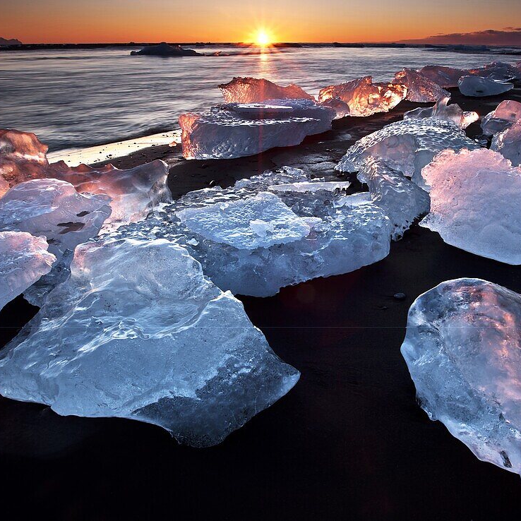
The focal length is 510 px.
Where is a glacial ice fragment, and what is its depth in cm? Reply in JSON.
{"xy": [142, 347], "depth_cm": 103.3}
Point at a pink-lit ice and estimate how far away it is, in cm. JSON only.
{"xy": [502, 381], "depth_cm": 97.4}
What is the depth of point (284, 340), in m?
1.27
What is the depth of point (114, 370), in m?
1.00
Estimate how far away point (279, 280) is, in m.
1.47
